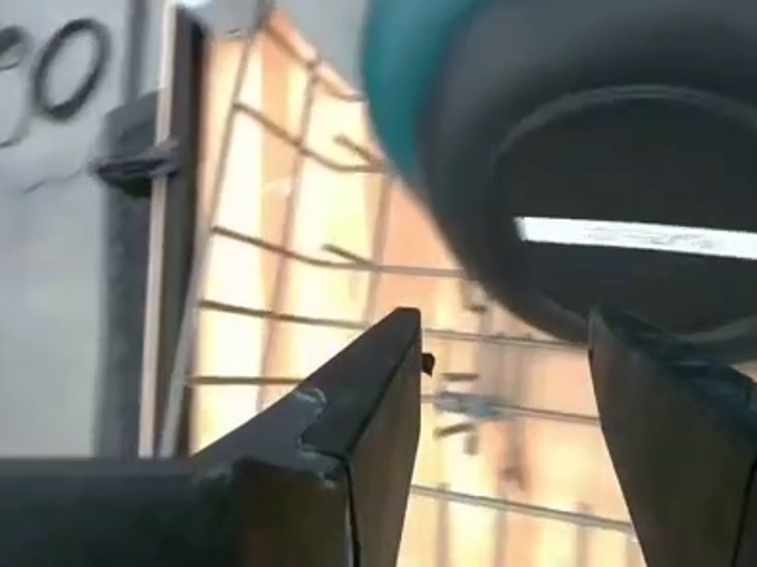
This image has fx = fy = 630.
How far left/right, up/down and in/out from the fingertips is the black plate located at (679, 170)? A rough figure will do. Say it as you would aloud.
Right: six centimetres, then up: zero centimetres, then forward: ten centimetres.
